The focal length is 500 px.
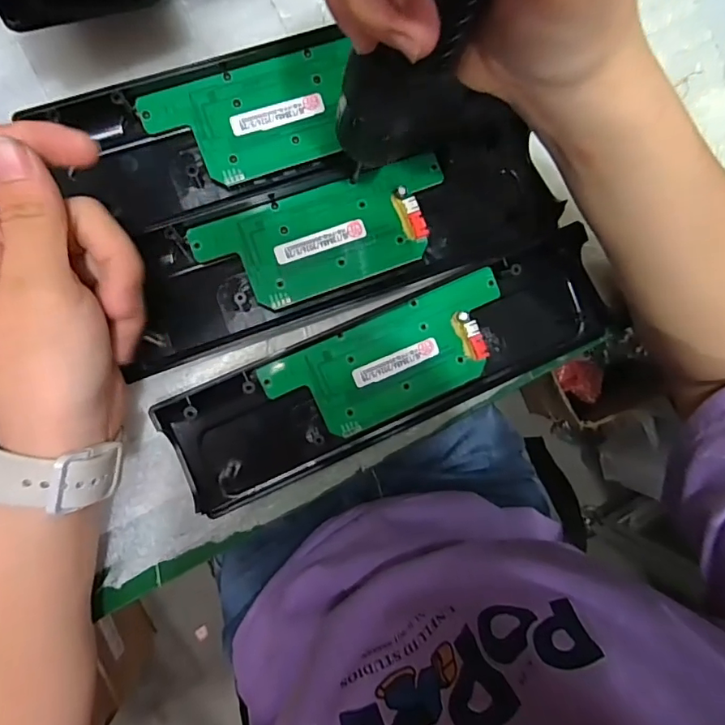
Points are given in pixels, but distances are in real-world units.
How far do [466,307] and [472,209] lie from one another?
55mm

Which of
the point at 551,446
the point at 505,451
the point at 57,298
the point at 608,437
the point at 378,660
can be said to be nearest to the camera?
the point at 57,298

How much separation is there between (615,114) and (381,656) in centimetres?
28.5

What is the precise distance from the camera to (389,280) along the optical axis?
273 mm

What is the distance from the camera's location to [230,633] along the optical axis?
0.441 meters

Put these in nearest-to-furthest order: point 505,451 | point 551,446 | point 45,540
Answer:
point 45,540
point 505,451
point 551,446

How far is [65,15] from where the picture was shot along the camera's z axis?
0.634ft

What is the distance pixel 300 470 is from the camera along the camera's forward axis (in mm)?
274

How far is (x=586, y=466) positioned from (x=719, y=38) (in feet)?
3.218

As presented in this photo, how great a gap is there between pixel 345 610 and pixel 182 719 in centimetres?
93.6

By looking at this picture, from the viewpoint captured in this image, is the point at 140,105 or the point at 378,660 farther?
the point at 378,660

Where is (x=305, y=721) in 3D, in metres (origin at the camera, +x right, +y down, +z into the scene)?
(-0.030, 0.185, 0.260)

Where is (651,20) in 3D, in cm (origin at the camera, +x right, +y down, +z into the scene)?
(17.5, -20.7, 30.5)

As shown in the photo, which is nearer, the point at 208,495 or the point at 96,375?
the point at 96,375

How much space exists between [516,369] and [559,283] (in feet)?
0.184

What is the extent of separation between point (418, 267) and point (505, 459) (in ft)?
0.879

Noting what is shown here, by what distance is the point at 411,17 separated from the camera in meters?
0.132

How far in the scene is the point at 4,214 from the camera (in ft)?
0.571

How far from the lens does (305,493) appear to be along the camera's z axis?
282mm

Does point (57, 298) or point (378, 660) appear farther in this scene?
point (378, 660)

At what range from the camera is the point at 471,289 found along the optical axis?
10.96 inches

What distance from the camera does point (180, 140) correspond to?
26.0 cm

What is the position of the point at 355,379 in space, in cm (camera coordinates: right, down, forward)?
(-0.4, 0.9, 27.0)
